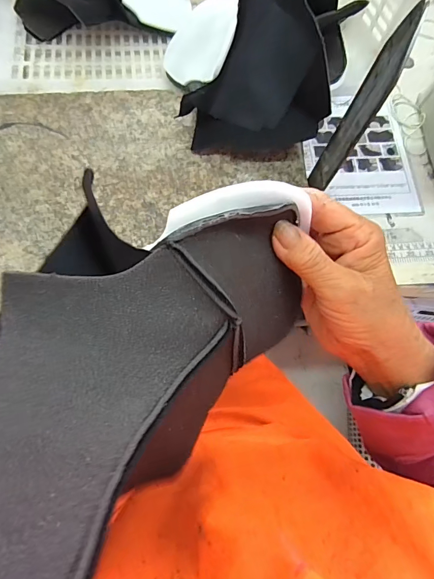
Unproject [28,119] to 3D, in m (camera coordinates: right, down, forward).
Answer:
(-0.235, -0.211, 0.443)

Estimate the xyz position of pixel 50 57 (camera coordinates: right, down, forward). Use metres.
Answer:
(-0.230, -0.319, 0.490)

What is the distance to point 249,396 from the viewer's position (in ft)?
1.643

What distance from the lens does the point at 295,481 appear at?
0.874 ft

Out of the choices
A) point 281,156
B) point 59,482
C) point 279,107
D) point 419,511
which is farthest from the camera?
point 281,156

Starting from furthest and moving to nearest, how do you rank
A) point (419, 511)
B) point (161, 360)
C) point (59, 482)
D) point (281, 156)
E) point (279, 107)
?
1. point (281, 156)
2. point (279, 107)
3. point (419, 511)
4. point (161, 360)
5. point (59, 482)

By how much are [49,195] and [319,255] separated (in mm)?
338

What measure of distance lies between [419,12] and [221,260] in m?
0.245

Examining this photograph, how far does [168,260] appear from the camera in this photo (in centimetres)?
19.1

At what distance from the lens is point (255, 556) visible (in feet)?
0.590

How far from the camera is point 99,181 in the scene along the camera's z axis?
42.9cm

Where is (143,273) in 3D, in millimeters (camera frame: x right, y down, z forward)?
(-39, -8, 191)

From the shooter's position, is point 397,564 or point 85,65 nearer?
point 397,564

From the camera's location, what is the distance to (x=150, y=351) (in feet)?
0.601

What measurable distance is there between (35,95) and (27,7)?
0.148 m

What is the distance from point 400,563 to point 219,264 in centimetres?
17.5

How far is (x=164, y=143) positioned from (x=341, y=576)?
0.440 metres

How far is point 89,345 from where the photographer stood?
0.595 feet

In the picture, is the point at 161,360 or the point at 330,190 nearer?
the point at 161,360

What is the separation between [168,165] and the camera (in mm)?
447

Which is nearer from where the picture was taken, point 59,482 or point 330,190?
point 59,482

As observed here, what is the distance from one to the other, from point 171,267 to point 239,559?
14.8cm

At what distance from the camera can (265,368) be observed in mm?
592
